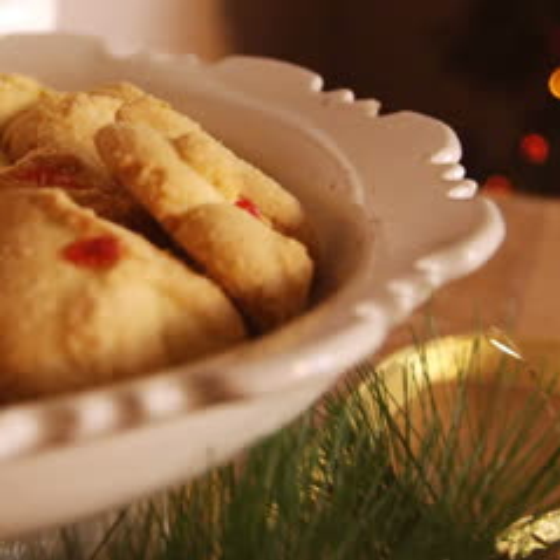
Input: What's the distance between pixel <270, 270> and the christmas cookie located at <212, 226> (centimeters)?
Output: 1.6 centimeters
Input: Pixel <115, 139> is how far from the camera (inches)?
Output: 19.6 inches
